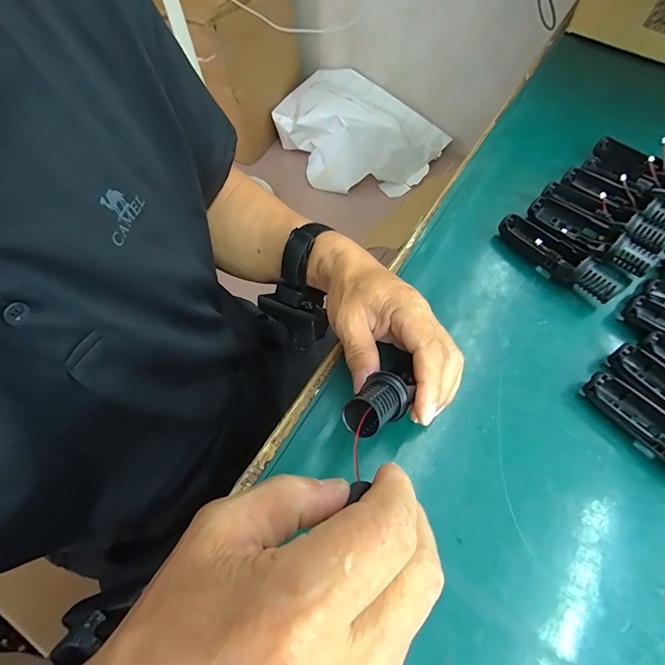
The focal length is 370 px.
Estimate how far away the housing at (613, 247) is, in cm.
37.5
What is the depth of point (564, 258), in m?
0.35
